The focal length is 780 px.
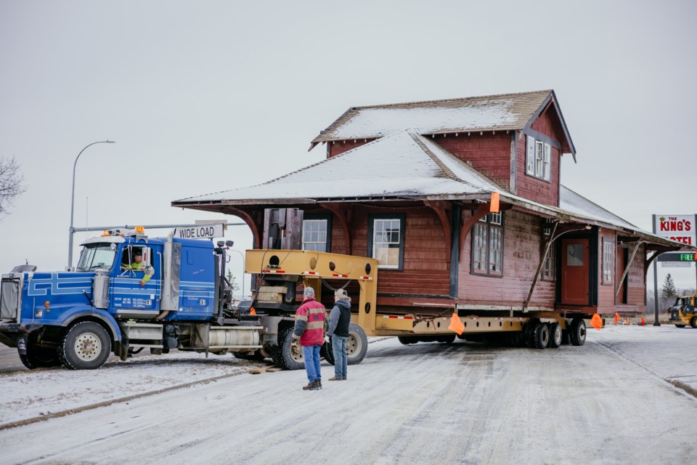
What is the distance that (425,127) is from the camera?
28.6m

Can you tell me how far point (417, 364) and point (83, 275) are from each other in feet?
26.2

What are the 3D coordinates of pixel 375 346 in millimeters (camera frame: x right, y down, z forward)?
(897, 3767, 25688)

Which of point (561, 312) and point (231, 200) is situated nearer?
point (231, 200)

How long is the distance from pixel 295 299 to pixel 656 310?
1858 inches

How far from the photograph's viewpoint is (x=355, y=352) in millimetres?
18672

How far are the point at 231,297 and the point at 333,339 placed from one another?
14.3 ft

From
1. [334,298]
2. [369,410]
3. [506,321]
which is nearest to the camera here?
[369,410]

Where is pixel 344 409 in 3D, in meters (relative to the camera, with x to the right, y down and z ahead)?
(-0.06, 2.62, 11.58)

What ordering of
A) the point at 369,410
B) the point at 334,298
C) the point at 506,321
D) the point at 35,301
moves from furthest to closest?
1. the point at 506,321
2. the point at 334,298
3. the point at 35,301
4. the point at 369,410

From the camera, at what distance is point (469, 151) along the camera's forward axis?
27453mm

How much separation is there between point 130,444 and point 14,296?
8.38m

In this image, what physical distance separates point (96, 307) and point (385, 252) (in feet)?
30.3

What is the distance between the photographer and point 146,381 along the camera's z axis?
14148 mm

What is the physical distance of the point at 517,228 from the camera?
26266mm

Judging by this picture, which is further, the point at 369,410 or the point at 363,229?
the point at 363,229

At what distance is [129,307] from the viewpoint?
55.8 ft

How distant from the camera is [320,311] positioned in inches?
571

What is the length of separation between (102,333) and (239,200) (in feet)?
25.6

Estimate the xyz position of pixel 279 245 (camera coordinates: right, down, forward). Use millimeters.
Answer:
(-1731, 317, 19469)

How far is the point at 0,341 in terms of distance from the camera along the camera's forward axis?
54.6 ft

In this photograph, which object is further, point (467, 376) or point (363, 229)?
point (363, 229)

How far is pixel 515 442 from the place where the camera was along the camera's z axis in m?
9.38
